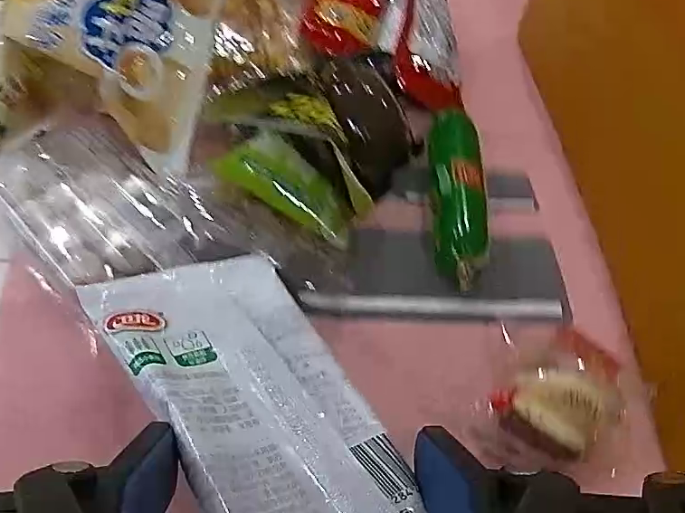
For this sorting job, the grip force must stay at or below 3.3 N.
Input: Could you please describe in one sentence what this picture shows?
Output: A gripper is positioned around a long silver-white packet on a pink surface, with assorted packaged snacks lying nearby.
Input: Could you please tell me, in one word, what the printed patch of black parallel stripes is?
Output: Barcode
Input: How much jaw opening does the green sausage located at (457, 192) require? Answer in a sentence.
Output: The width of the green sausage located at (457, 192) is 0.9 inches.
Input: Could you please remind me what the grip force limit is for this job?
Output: 3.3 N
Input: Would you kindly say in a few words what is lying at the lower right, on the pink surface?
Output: A small snack in clear wrapping
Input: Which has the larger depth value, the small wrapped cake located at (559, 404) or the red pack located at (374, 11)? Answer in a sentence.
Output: Between the small wrapped cake located at (559, 404) and the red pack located at (374, 11), the more distant from the lens is the red pack.
